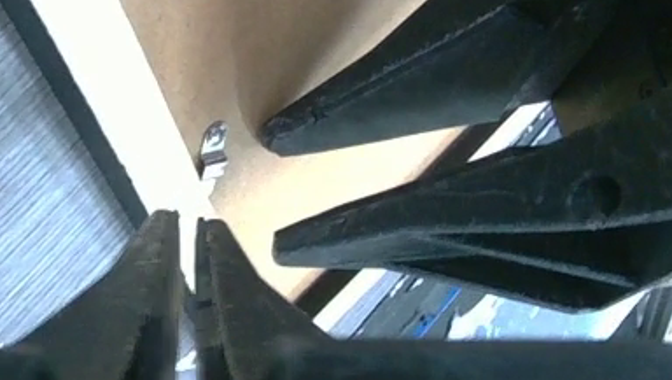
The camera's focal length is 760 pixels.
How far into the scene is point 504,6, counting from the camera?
approximately 16.1 cm

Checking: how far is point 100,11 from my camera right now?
approximately 14.3 cm

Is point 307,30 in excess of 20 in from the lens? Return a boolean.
false

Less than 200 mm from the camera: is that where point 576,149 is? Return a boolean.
true

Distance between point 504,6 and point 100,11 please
approximately 8.3 cm

